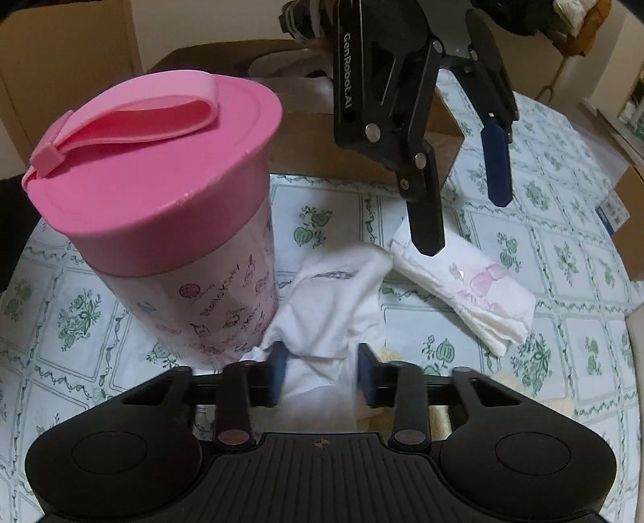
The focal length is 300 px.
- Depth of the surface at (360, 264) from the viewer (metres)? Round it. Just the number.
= 0.15
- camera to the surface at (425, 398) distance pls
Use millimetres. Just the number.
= 72
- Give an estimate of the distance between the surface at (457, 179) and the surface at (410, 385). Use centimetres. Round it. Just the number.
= 24
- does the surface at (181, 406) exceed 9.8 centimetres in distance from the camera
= No
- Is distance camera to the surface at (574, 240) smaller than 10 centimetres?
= No
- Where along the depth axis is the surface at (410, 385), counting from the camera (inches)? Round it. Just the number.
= 3
